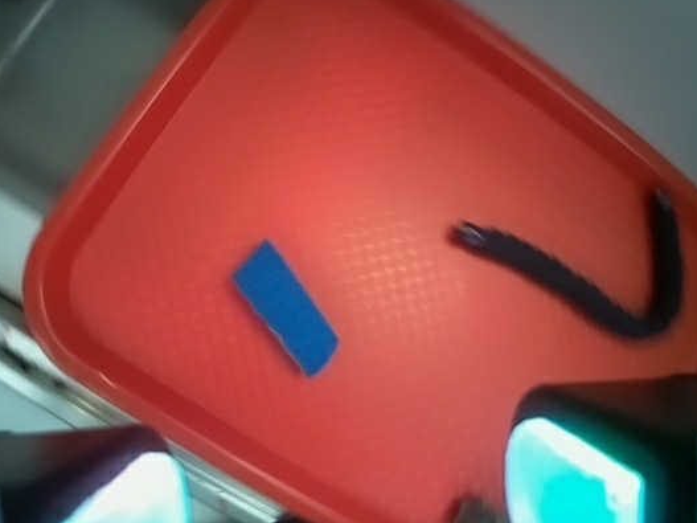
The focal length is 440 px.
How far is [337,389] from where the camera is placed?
0.235 m

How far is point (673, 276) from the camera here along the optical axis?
0.266 metres

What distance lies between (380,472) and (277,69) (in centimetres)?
22.9

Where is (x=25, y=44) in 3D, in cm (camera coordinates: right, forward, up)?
(-17.7, 22.6, 12.0)

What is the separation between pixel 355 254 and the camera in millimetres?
241

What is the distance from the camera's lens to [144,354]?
0.727ft

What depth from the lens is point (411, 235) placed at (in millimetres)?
246

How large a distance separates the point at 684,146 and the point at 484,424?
8.81 inches

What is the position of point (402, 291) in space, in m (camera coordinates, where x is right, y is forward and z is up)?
(0.030, 0.244, -0.017)

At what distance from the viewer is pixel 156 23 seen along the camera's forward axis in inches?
9.31

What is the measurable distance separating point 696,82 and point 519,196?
161mm

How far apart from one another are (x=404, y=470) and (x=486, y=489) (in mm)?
52

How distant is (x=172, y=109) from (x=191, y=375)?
139 mm

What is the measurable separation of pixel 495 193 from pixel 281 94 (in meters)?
0.134

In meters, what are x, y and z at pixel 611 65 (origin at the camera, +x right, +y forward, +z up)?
(0.166, 0.266, 0.124)

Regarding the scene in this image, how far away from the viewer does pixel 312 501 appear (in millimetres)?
217

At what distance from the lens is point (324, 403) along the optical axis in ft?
0.766

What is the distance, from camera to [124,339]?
22.1 cm
